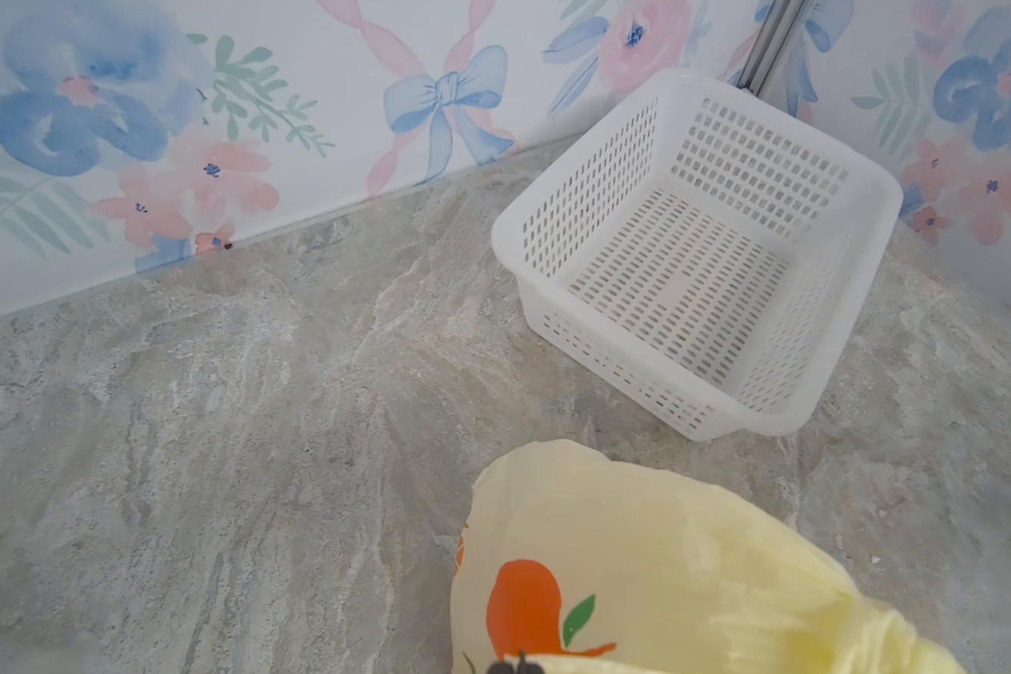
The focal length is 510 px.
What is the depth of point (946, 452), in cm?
47.4
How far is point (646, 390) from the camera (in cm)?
41.8
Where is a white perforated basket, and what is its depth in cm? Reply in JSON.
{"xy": [691, 245], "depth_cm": 55.5}
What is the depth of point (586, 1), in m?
0.541
